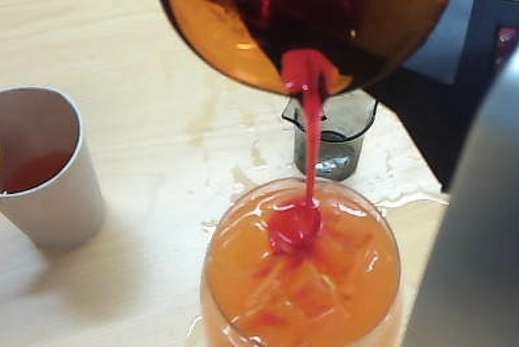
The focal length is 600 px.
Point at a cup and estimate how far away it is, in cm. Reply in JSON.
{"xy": [45, 188], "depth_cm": 32.7}
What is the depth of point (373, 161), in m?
0.46
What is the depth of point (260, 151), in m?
0.46
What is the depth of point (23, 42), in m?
0.50
